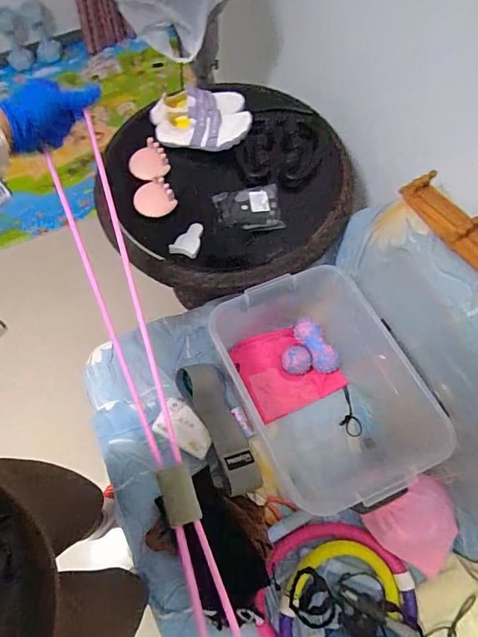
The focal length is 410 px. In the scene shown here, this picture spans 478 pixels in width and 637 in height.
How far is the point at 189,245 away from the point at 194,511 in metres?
0.661

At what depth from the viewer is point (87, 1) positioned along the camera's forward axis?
1777mm

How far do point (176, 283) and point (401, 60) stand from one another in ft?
4.109

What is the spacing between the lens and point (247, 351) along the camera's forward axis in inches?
40.73

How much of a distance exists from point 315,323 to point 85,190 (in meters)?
1.107

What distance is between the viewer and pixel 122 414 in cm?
97.4

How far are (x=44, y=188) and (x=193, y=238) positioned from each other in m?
0.954

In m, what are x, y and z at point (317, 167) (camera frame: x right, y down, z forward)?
(0.177, -0.359, 1.038)

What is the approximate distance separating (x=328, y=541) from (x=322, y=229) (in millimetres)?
675

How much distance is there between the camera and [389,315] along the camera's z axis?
95.9 cm

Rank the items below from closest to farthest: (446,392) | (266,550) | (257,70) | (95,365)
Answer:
(266,550), (446,392), (95,365), (257,70)

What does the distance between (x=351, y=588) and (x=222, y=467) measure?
0.346 metres

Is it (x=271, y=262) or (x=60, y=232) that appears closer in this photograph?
(x=271, y=262)

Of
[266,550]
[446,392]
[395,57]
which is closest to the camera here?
[266,550]

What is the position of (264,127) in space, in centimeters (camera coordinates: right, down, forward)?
(5.3, -46.5, 104.7)

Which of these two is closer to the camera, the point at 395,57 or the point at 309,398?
the point at 309,398

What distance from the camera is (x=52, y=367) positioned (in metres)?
1.538

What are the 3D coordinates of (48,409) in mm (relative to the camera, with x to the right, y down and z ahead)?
(-735, 353, 1492)

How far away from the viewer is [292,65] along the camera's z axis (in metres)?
1.480

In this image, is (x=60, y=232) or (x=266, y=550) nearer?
(x=266, y=550)

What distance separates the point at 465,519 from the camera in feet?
2.990

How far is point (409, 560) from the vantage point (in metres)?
0.869

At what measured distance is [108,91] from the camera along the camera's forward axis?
189.5 centimetres
